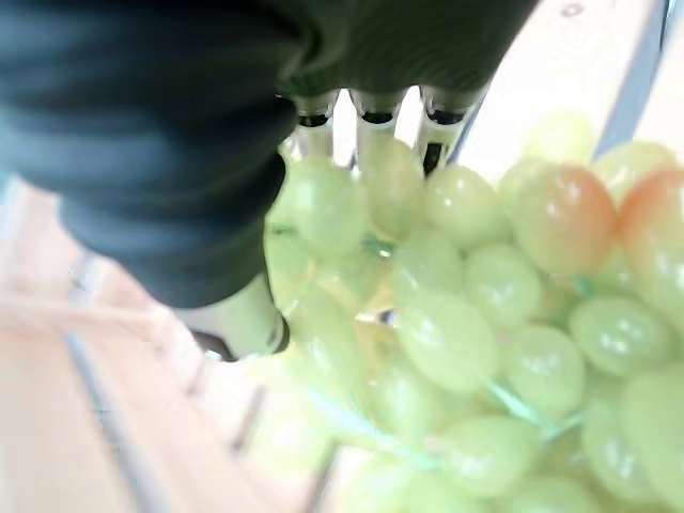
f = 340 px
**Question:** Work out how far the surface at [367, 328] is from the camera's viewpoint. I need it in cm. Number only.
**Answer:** 12.3

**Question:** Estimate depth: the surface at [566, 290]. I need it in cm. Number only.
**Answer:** 10.7

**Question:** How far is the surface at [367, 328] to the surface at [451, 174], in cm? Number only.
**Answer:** 6.3

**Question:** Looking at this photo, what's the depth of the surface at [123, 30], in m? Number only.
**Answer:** 0.036

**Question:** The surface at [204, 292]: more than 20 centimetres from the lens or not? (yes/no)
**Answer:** No

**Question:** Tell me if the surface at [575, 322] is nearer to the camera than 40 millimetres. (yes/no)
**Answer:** No

